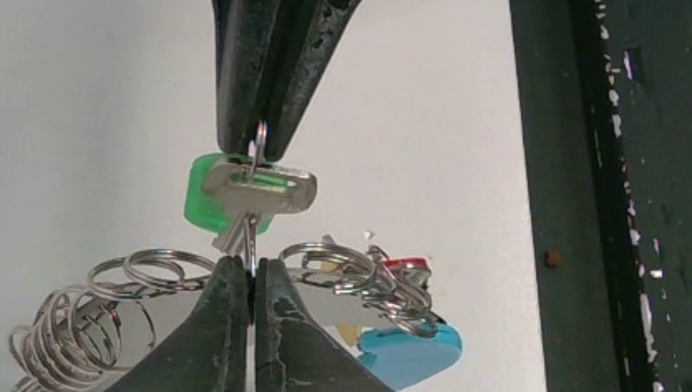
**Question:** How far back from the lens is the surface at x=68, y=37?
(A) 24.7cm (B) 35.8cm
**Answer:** (B)

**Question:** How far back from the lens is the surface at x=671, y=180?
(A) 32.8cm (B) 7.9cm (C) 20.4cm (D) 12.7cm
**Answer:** (A)

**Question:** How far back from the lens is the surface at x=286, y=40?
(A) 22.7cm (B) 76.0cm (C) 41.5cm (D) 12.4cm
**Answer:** (D)

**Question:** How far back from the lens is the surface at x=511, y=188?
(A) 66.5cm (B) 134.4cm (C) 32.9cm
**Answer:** (C)

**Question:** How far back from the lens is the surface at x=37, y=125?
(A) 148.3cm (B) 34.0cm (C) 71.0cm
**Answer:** (B)

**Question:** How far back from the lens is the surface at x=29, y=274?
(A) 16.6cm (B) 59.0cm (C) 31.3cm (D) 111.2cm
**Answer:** (C)

